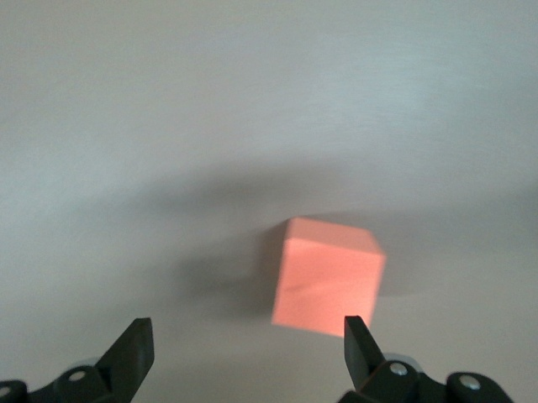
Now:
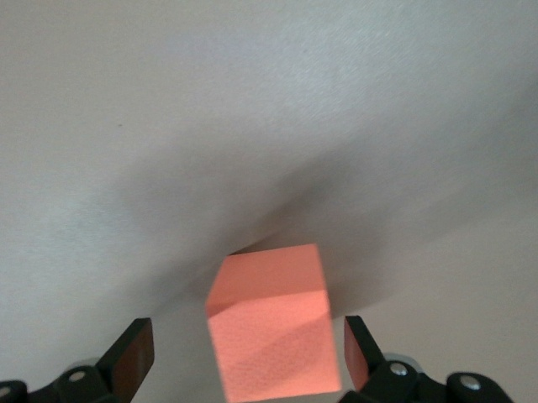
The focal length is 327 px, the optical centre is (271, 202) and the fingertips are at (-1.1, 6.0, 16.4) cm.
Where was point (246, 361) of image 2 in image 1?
[305, 289]
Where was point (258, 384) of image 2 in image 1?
[305, 313]
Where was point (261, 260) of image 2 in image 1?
[326, 226]
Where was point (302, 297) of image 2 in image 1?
[363, 256]
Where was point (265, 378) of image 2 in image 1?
[313, 310]
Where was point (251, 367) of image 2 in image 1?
[306, 297]
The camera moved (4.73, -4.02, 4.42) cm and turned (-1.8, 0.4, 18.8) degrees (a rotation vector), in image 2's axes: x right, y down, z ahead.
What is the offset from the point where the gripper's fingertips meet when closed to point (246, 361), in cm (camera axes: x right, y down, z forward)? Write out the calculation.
Same point in image 1: (305, 289)
Lens distortion: small
Corrected for the turn = (305, 289) rotated by (1.8, -0.4, -18.8) degrees = (327, 263)
Parallax in y = 263 - 361 = -98 px
Pixels from centre = 263 - 202 = 61 px
Depth = (focal length × move down - pixels from centre × move ahead) / parallax = (327 × (-4.02) - 61 × 4.42) / (-98) = (-1314.54 - 269.62) / (-98) = -1584.16 / (-98) = 16.2 cm
Right of the camera = (x - centre x) × depth / focal length = (246 - 271) × 16.2 / 327 = -1.2 cm
Down from the camera = (y - centre y) × depth / focal length = (361 - 202) × 16.2 / 327 = 7.9 cm
Offset = (right, down, depth) - fingertips = (-1.2, 7.9, 16.2) - (-1.1, 6.0, 16.4) = (-0.1, 1.9, -0.2) cm
Is that point where the fingertips would close? no
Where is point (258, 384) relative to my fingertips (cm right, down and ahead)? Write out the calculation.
Same point in image 1: (305, 313)
Lens distortion: small
Corrected for the turn = (305, 313) rotated by (1.8, -0.4, -18.8) degrees = (334, 285)
Parallax in y = 285 - 384 = -99 px
Pixels from centre = 285 - 202 = 83 px
Depth = (focal length × move down - pixels from centre × move ahead) / parallax = (327 × (-4.02) - 83 × 4.42) / (-99) = (-1314.54 - 366.86) / (-99) = -1681.4 / (-99) = 17.0 cm
Right of the camera = (x - centre x) × depth / focal length = (258 - 271) × 17.0 / 327 = -0.7 cm
Down from the camera = (y - centre y) × depth / focal length = (384 - 202) × 17.0 / 327 = 9.5 cm
Offset = (right, down, depth) - fingertips = (-0.7, 9.5, 17.0) - (-1.1, 6.0, 16.4) = (0.4, 3.5, 0.6) cm
Is that point where the fingertips would close? no
